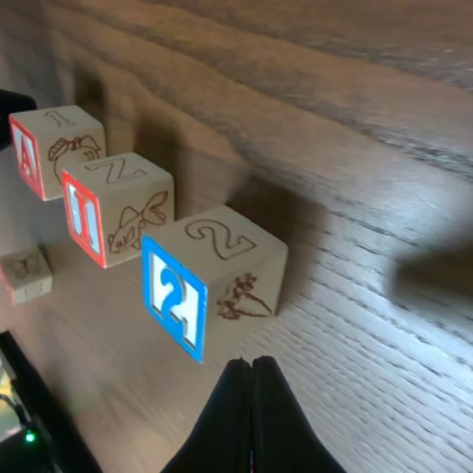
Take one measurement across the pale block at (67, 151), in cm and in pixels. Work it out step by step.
Real span ≈ 3.7 cm
Endpoints: (17, 158), (104, 146)
Apparent span = sqrt((104 - 17)^2 + (158 - 146)^2) = 88 px
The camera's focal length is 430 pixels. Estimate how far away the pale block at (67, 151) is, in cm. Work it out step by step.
Depth = focal length * real span / apparent span = 430 * 3.7 / 88 = 18.1 cm
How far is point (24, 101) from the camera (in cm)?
20.2
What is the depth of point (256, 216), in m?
0.13
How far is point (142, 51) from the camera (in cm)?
14.3
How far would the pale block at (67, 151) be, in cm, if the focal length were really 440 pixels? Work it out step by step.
Depth = focal length * real span / apparent span = 440 * 3.7 / 88 = 18.5 cm
